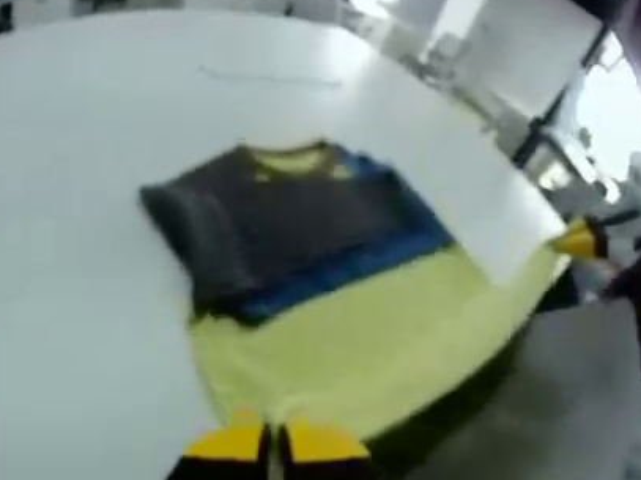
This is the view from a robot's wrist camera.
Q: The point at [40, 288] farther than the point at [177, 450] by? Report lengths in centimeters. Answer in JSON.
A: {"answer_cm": 2.7}
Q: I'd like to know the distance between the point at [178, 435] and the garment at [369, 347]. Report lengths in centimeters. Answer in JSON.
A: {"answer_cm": 16.8}
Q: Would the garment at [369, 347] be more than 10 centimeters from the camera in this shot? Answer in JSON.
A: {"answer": true}
